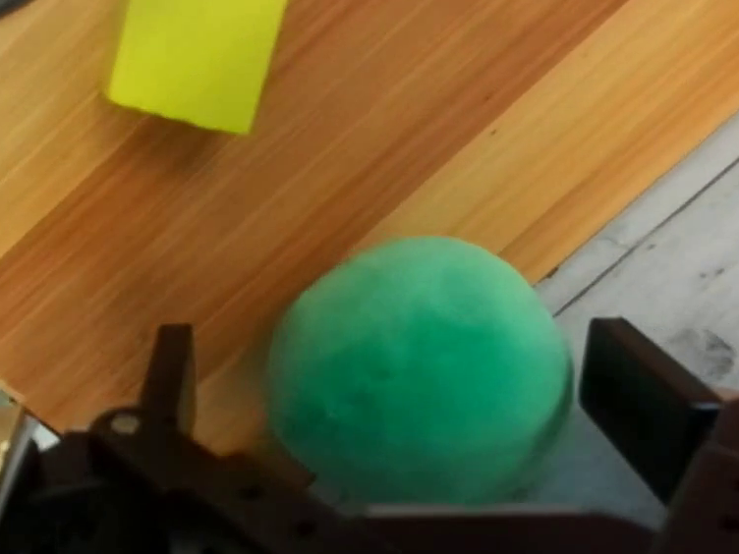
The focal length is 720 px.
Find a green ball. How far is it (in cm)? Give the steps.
Pixel: (422, 364)
Edge pixels: (268, 370), (570, 370)
Size in pixels = 570 - 268 = 302 px
True size ≈ 6.7 cm
Depth = focal length · true size / size in pixels = 720 · 6.7 / 302 = 16.0 cm
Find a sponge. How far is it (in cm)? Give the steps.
Pixel: (203, 16)
Edge pixels: (124, 18), (271, 58)
Size in pixels = √((271 - 124)² + (58 - 18)²) = 152 px
True size ≈ 3.0 cm
Depth = focal length · true size / size in pixels = 720 · 3.0 / 152 = 14.2 cm
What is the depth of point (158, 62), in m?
0.15
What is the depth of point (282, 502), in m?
0.09
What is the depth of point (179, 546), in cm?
9.4
